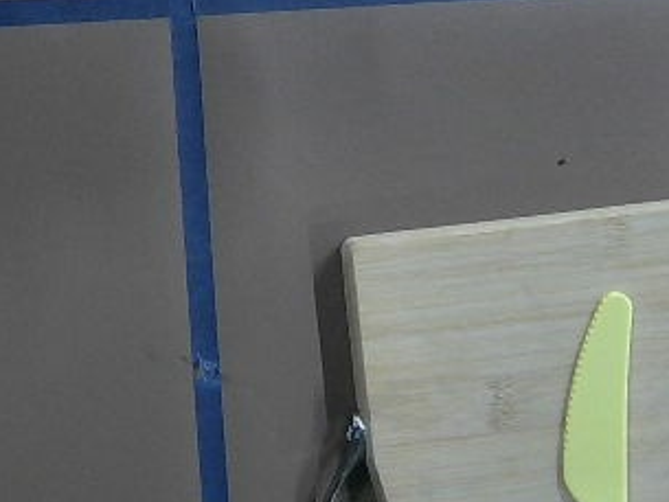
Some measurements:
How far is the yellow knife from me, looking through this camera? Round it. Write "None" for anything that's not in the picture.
0.39 metres

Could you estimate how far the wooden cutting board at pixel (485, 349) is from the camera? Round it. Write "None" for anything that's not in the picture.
0.38 metres

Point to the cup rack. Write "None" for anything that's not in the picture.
None

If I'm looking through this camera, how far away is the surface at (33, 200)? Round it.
0.36 metres

